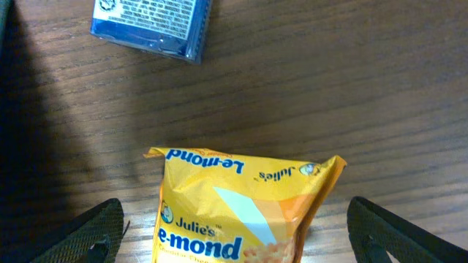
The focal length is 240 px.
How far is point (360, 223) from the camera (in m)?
0.082
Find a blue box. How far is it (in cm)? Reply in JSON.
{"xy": [159, 26], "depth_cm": 8.1}
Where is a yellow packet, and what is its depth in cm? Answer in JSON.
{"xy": [241, 201], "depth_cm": 8.1}
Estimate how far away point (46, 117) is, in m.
0.111
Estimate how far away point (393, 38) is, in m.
0.098
